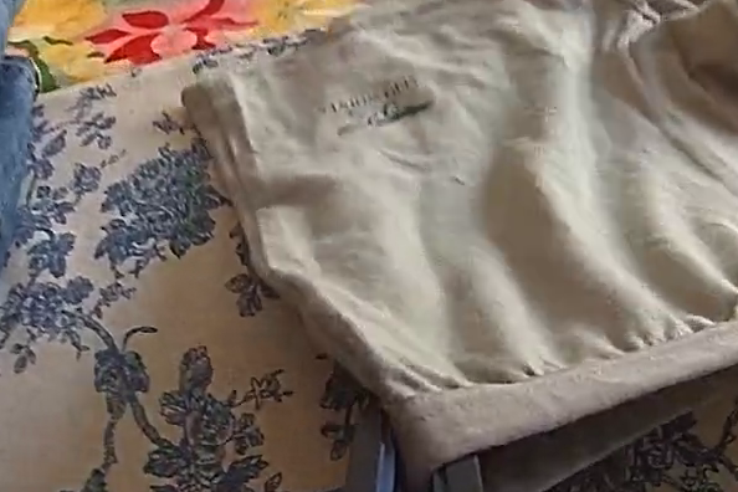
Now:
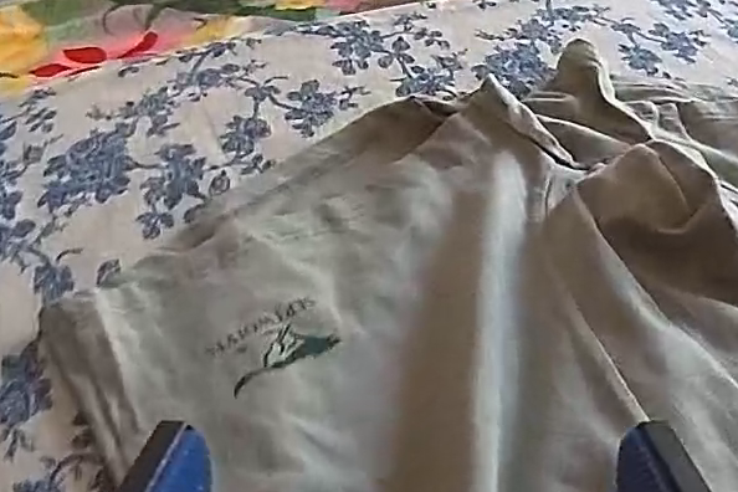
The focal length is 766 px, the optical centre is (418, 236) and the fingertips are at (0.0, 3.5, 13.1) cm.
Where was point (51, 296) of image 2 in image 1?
[120, 399]
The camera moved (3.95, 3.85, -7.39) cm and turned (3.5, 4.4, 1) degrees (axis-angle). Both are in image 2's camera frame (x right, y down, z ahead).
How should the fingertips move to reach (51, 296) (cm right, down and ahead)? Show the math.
Same point in image 1: (120, 399)
Lens distortion: large, but it mostly cancels out here
Corrected for the turn = (120, 399) rotated by (-3.5, -4.4, -1) degrees = (48, 461)
Disparity in y = 461 - 296 = 165 px
Pixels from centre = 461 - 236 = 225 px
Depth = (focal length * move down - pixels from centre * move ahead) / disparity = (766 * 3.85 - 225 * (-7.39)) / 165 = (2949.1 - (-1662.75)) / 165 = 4611.85 / 165 = 28.0 cm
Right of the camera ≈ -14.7 cm
Down from the camera ≈ 2.4 cm
Offset = (right, down, depth) - fingertips = (-14.7, 2.4, 28.0) - (0.0, 3.5, 13.1) = (-14.7, -1.1, 14.9) cm
Would the fingertips close on that exact spot? no
